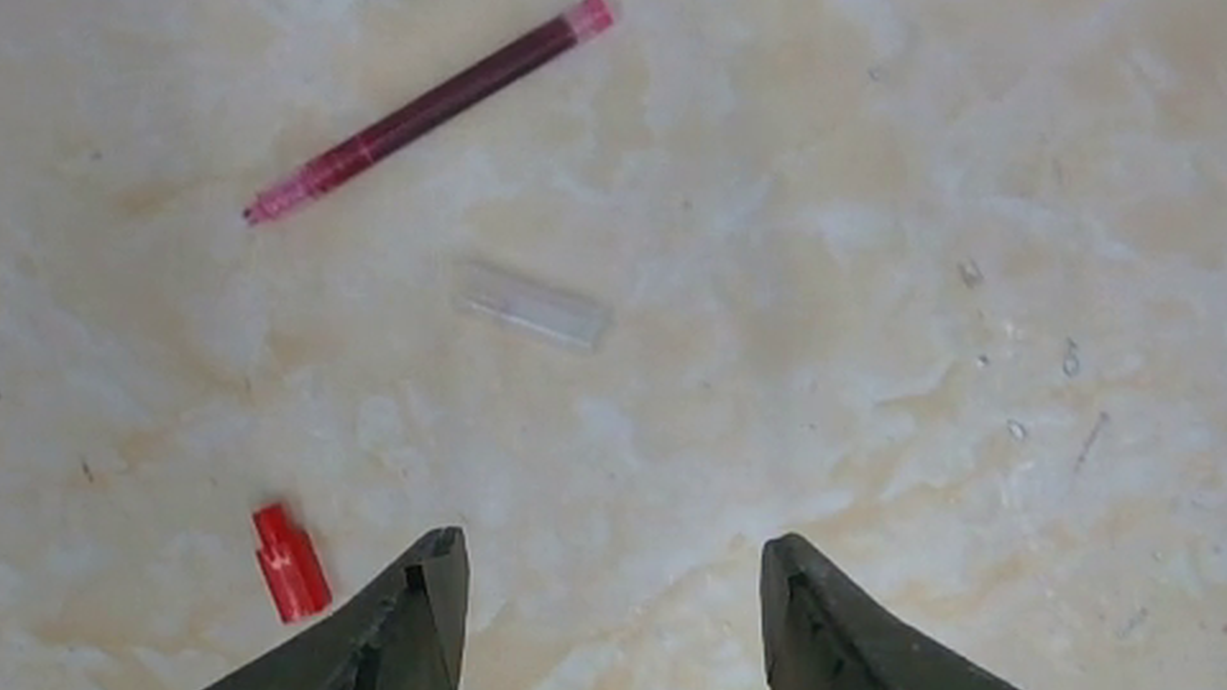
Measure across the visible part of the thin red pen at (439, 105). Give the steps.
Physical size ≈ 11.7 cm
Edge pixels: (246, 220), (607, 7)
Size in pixels = √((607 - 246)² + (220 - 7)²) = 419 px
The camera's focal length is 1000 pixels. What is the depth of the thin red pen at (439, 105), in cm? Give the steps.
Distance = focal length × physical size / size in pixels = 1000 × 11.7 / 419 = 27.9 cm
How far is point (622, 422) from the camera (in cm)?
29.1
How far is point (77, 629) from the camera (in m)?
0.302
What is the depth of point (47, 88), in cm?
28.3
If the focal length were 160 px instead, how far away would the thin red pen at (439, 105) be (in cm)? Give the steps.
Distance = focal length × physical size / size in pixels = 160 × 11.7 / 419 = 4.5 cm
